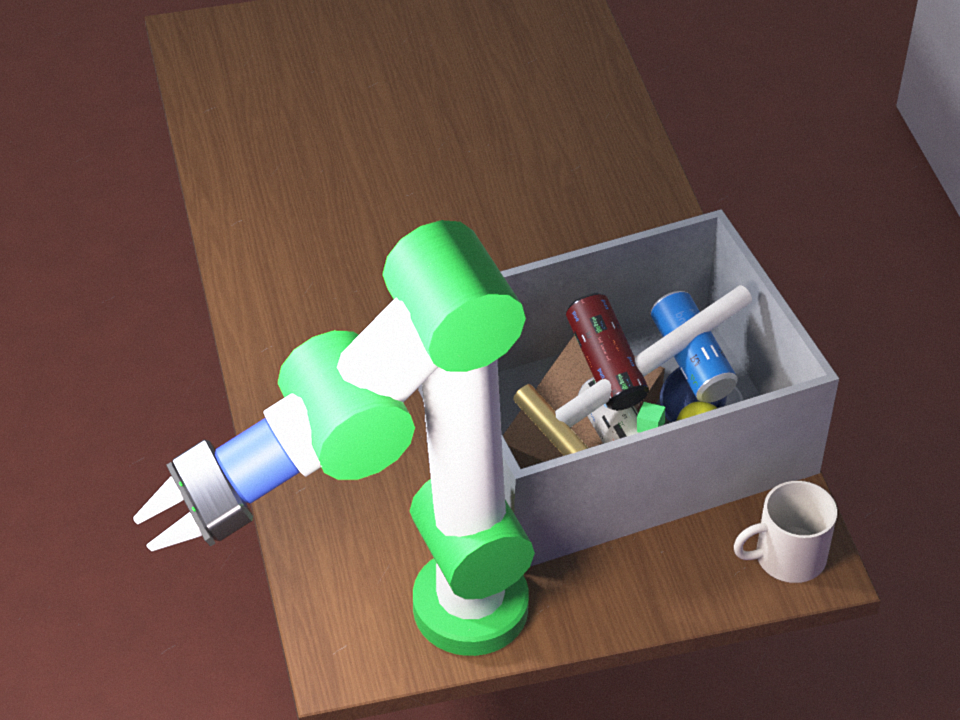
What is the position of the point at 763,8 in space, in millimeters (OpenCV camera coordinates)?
(577, -715, 4292)

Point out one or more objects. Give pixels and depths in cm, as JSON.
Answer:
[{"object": "hammer", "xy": [602, 389], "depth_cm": 241.4}, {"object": "cube", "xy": [650, 417], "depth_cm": 241.3}]

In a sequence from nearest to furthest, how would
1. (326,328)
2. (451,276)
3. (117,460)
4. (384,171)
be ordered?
(451,276)
(326,328)
(384,171)
(117,460)

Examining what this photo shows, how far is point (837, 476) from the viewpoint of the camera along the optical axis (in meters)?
3.46

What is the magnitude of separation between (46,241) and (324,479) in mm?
1475

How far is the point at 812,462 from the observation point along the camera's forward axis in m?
2.51

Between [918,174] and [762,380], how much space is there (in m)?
1.50

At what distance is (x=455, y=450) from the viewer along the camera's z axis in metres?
2.12

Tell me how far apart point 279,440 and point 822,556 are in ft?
2.35

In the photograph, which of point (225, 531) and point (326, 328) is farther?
point (326, 328)

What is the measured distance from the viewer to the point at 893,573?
3333 millimetres

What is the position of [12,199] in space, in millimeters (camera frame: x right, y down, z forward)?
(-862, -296, 3888)

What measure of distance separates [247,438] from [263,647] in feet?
4.12

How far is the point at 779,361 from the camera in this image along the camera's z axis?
99.42 inches

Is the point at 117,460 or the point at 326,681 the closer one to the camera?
the point at 326,681

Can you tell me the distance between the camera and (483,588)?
2270 mm

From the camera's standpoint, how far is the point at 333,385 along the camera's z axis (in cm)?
200.6

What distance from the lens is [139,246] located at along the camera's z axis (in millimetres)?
3809
